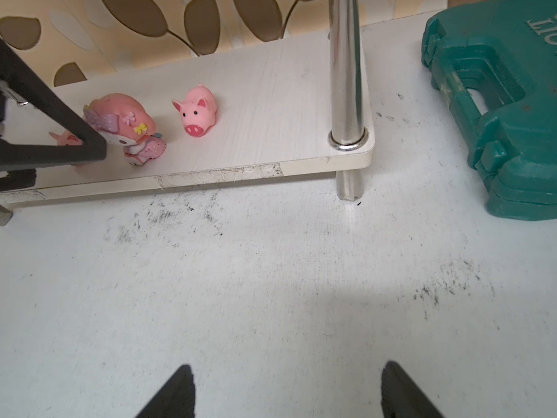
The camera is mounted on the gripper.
How much jaw opening does the rounded pink toy @ column 199, row 106 require, in mm?
Answer:
37 millimetres
Give me the depth of the rounded pink toy @ column 199, row 106. [mm]
Answer:
260 millimetres
